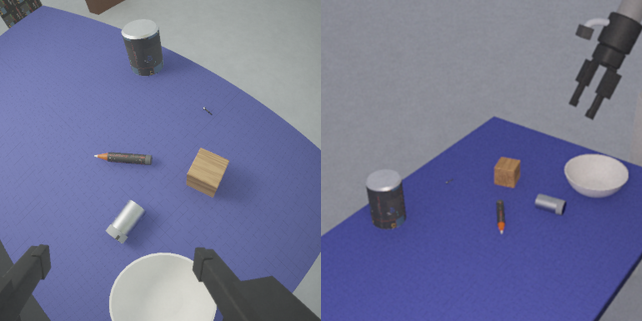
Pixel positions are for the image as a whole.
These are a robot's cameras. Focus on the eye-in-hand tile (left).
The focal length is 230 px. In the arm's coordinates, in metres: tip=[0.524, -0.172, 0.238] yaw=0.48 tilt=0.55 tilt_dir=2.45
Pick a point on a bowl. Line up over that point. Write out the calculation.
Bowl: pixel (161, 304)
Where the gripper would land: (153, 263)
Gap right in the picture ≈ 0.010 m
Gap up in the picture ≈ -0.063 m
Picture right, in the arm's axes = (cos(yaw), sin(yaw)) = (cos(0.48), sin(0.48)) = (0.887, 0.462)
Picture up, in the arm's axes = (-sin(yaw), cos(yaw)) = (-0.462, 0.887)
Move = gap right × picture right + gap up × picture up = 0.010 × (0.887, 0.462) + (-0.063) × (-0.462, 0.887) = (0.038, -0.051) m
Goal = tip + move = (0.524, -0.172) + (0.038, -0.051) = (0.562, -0.223) m
Length of the move = √(0.038² + (-0.051)²) = 0.064 m
Lined up before moving (within 0.02 m)? 0.064 ≥ 0.02, so no
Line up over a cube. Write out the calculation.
Cube: pixel (207, 172)
Where the gripper would land: (153, 263)
Gap right in the picture ≈ 0.084 m
Gap up in the picture ≈ 0.124 m
Picture right, in the arm's axes = (cos(yaw), sin(yaw)) = (cos(0.48), sin(0.48)) = (0.887, 0.462)
Picture up, in the arm's axes = (-sin(yaw), cos(yaw)) = (-0.462, 0.887)
Move = gap right × picture right + gap up × picture up = 0.084 × (0.887, 0.462) + 0.124 × (-0.462, 0.887) = (0.017, 0.149) m
Goal = tip + move = (0.524, -0.172) + (0.017, 0.149) = (0.541, -0.023) m
Length of the move = √(0.017² + 0.149²) = 0.150 m
Lined up before moving (within 0.02 m)? 0.150 ≥ 0.02, so no
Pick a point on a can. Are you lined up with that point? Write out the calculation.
Can: pixel (143, 46)
Where the gripper would land: (153, 263)
Gap right in the picture ≈ 0.004 m
Gap up in the picture ≈ 0.377 m
Picture right, in the arm's axes = (cos(yaw), sin(yaw)) = (cos(0.48), sin(0.48)) = (0.887, 0.462)
Picture up, in the arm's axes = (-sin(yaw), cos(yaw)) = (-0.462, 0.887)
Move = gap right × picture right + gap up × picture up = 0.004 × (0.887, 0.462) + 0.377 × (-0.462, 0.887) = (-0.171, 0.336) m
Goal = tip + move = (0.524, -0.172) + (-0.171, 0.336) = (0.353, 0.164) m
Length of the move = √((-0.171)² + 0.336²) = 0.377 m
Lined up (within 0.02 m)? 0.377 ≥ 0.02, so no
